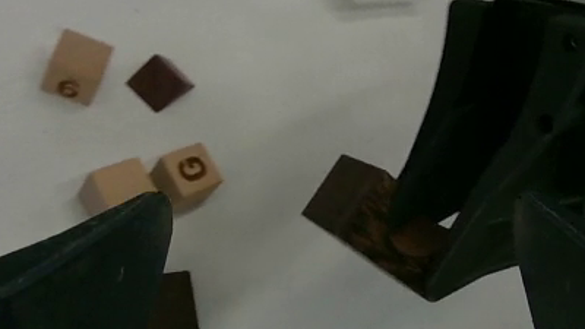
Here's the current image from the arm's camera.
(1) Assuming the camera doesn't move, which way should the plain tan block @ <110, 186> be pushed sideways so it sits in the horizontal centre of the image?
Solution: right
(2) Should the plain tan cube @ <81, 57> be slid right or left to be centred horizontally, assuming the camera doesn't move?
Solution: right
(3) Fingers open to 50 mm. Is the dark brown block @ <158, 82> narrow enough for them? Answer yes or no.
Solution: yes
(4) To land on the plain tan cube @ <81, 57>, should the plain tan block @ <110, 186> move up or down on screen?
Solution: up
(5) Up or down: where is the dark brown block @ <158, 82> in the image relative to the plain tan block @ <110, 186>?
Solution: up
